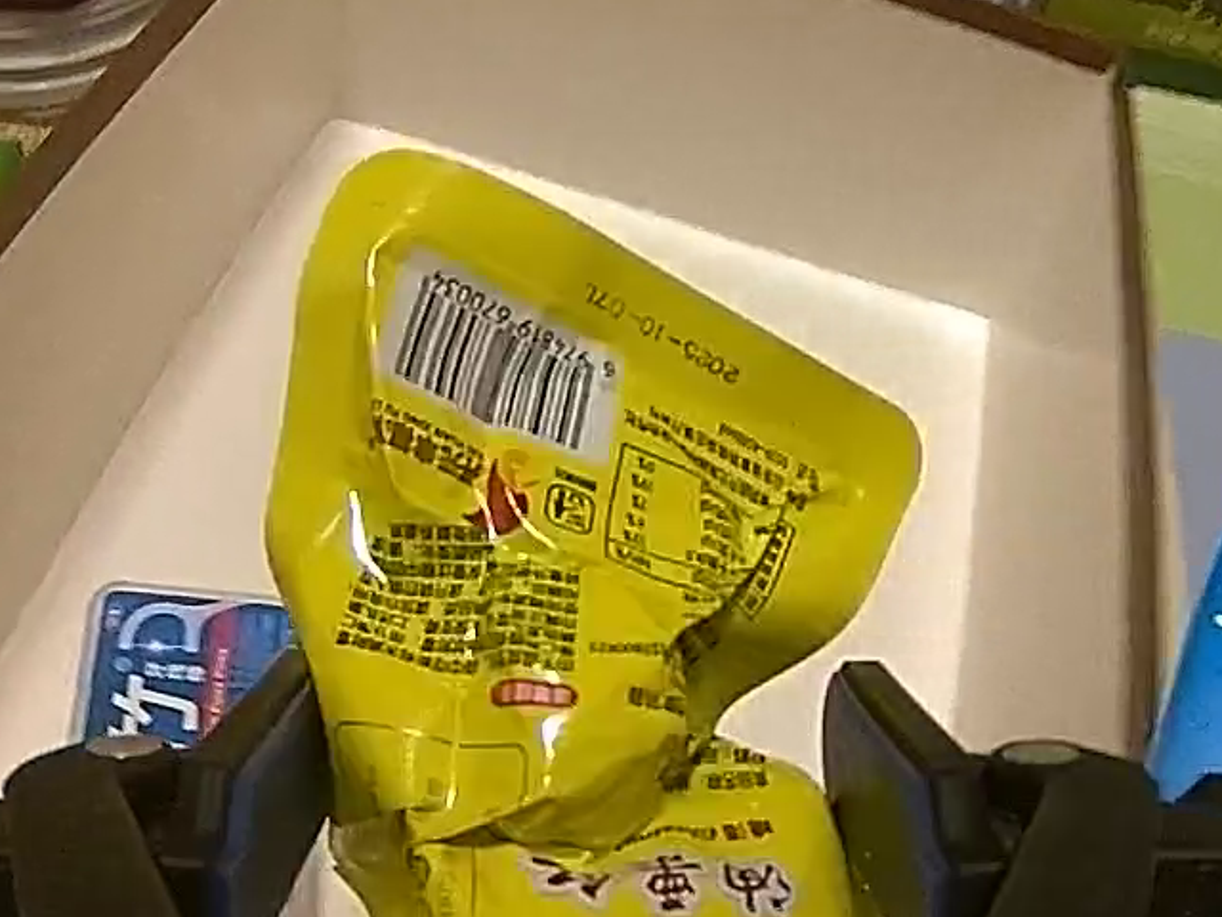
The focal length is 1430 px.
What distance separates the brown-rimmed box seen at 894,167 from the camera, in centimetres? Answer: 43.0 centimetres from the camera.
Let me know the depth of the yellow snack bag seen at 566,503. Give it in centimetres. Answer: Approximately 14.6 centimetres.
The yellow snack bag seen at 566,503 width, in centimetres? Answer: Around 5.7 centimetres, I'd say.
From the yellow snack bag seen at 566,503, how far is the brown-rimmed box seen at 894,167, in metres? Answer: It's about 0.308 metres.
